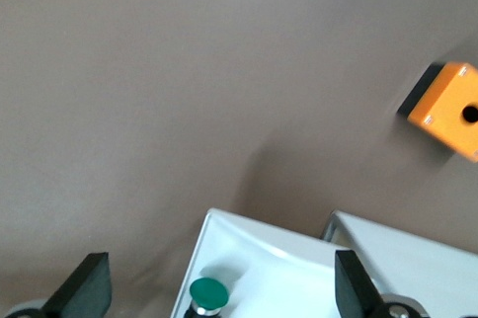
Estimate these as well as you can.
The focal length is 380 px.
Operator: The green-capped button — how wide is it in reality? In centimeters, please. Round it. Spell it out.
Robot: three centimetres
